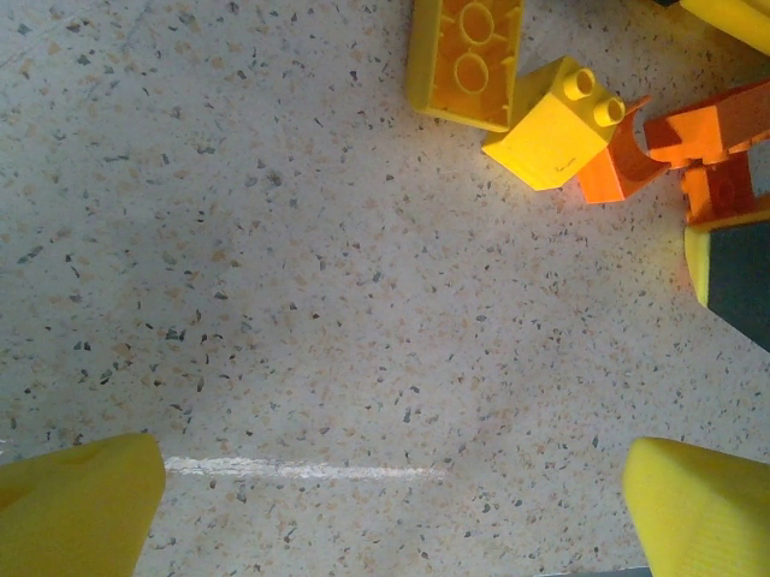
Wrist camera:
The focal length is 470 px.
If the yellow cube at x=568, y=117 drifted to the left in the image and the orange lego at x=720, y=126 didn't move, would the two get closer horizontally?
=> No.
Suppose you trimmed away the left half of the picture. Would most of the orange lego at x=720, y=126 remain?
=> Yes.
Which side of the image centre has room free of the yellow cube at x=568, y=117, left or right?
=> Left.
